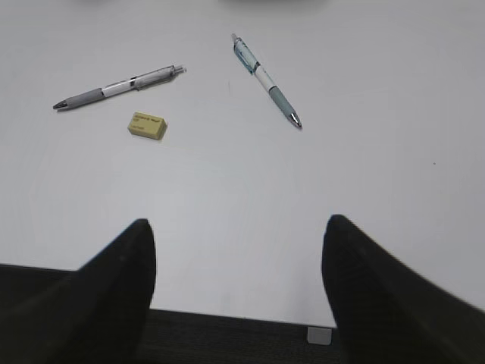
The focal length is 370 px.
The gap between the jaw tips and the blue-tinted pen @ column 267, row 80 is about thirty-one centimetres.
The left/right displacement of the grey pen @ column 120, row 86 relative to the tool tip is twelve centimetres left.
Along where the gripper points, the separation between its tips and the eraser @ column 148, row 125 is twenty-seven centimetres.
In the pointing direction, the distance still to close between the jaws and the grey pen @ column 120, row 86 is thirty-one centimetres.
